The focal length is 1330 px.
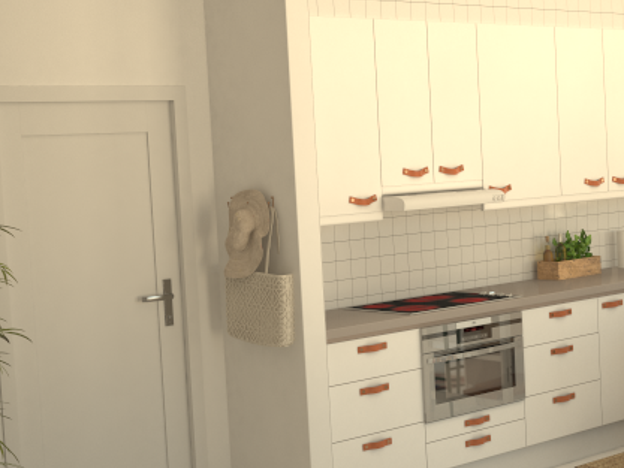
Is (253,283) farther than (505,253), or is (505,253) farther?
(505,253)

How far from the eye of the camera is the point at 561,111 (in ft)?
23.3

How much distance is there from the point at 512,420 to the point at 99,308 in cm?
214

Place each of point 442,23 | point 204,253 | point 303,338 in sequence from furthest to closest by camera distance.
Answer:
point 442,23, point 204,253, point 303,338

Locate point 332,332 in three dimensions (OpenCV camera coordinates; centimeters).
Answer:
(9, 43, 584)

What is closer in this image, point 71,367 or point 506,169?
point 71,367

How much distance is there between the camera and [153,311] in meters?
6.01

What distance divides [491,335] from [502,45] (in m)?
1.52

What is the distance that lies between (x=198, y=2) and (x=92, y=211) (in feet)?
3.53

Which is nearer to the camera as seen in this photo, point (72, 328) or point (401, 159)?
point (72, 328)

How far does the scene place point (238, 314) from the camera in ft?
19.5

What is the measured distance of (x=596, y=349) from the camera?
698 cm

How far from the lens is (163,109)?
19.7 ft

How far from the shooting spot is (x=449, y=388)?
630 centimetres

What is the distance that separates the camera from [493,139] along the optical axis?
6.79 m

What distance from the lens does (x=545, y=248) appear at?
7.41m

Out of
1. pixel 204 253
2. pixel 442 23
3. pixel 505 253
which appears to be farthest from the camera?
pixel 505 253

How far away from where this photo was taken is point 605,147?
7.34 meters

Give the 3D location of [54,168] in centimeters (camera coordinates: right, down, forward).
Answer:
(-107, -28, 571)

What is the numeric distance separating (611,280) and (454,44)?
5.31ft

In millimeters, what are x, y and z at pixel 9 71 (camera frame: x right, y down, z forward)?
(-1217, -662, 5545)

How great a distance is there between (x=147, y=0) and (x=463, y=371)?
226 cm

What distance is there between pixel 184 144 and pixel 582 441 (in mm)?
2698
